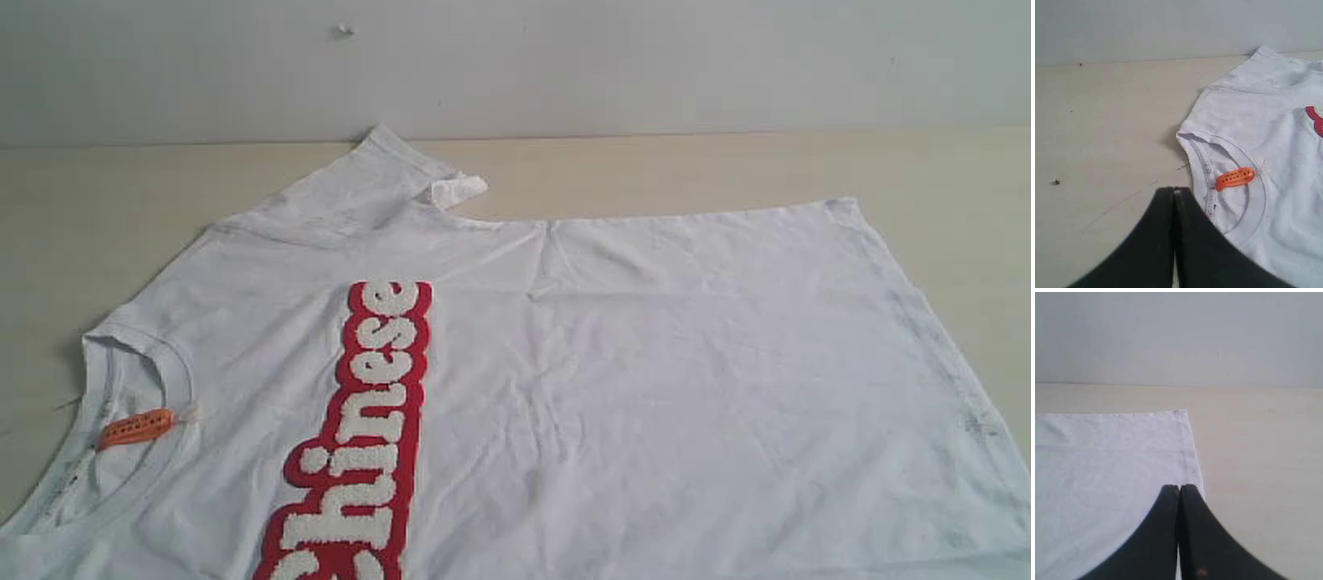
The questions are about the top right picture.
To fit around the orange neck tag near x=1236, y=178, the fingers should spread 1.9 cm.
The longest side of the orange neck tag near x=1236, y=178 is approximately 5.2 cm.
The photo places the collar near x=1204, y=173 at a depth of 37.4 cm.
